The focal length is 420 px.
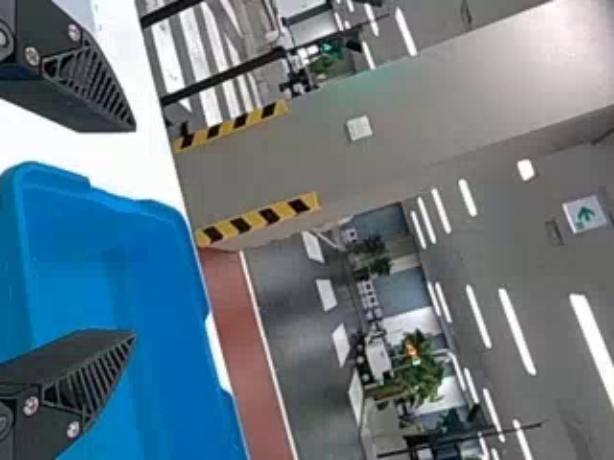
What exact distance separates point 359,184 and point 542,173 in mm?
2378

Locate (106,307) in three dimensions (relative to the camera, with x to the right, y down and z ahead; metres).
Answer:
(-0.205, 0.079, 0.412)

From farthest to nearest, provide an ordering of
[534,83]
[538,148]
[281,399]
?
1. [281,399]
2. [538,148]
3. [534,83]

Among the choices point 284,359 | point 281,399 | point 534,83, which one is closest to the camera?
point 534,83

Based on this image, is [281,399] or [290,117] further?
[281,399]

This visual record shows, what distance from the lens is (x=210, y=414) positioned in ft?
1.381

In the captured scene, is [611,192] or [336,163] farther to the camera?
[611,192]

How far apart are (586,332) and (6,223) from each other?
15.658ft

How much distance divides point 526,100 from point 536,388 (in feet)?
17.788

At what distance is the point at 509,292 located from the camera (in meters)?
6.106

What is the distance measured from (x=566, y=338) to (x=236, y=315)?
3.782 meters

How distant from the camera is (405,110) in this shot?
95.98 inches

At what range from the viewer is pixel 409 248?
436.52 inches

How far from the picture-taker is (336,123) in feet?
8.209

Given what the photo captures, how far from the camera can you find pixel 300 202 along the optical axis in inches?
97.51

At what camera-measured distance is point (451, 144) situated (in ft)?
7.752

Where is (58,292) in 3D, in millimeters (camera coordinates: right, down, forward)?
(-222, 56, 356)

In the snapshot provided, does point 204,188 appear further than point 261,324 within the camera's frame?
No

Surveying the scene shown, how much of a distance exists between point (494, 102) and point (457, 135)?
0.263 meters

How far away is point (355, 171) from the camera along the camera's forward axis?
8.009ft

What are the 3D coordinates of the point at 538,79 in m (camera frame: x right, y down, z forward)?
(1.250, -0.820, 2.326)

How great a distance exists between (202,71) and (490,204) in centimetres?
397.1

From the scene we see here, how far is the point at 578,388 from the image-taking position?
4827 mm
